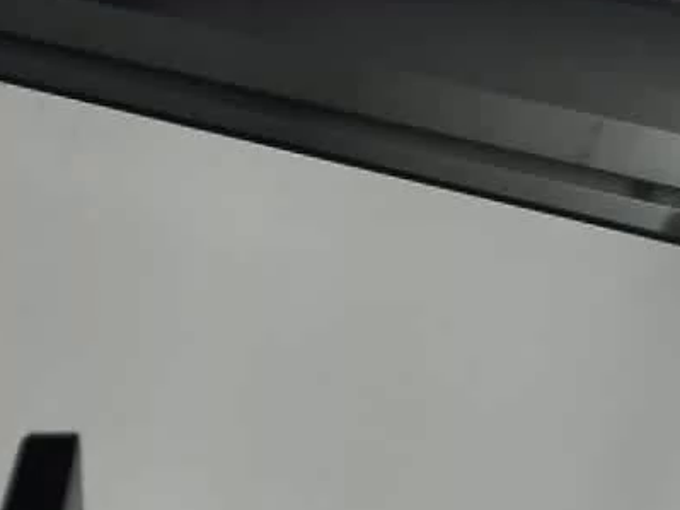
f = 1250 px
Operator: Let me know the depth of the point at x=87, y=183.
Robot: 0.48 metres
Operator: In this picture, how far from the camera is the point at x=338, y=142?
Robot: 0.49 metres
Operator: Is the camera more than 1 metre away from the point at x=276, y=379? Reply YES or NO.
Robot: NO
